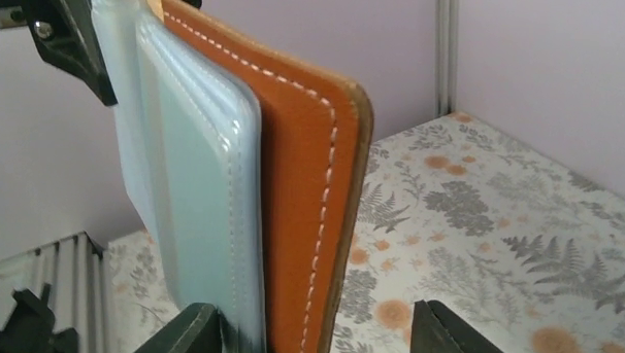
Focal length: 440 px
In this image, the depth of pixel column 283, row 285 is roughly 7 centimeters.
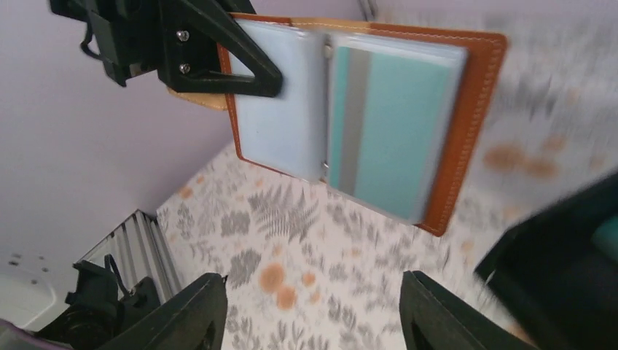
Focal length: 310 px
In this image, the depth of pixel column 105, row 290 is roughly 39 centimeters.
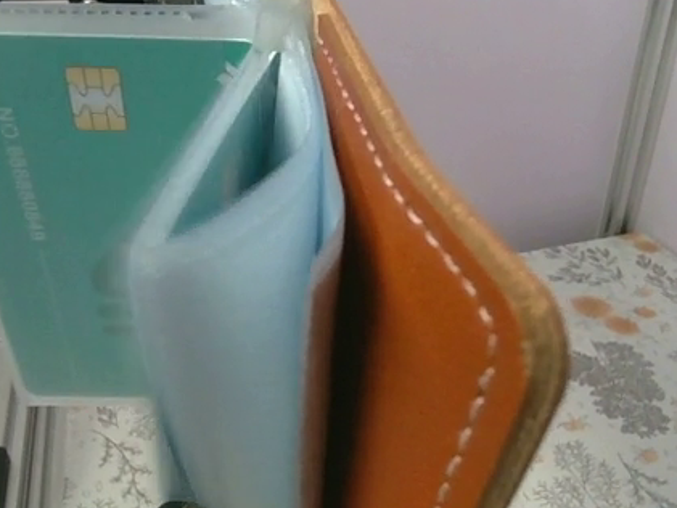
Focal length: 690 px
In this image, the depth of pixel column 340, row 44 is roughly 8 centimeters.
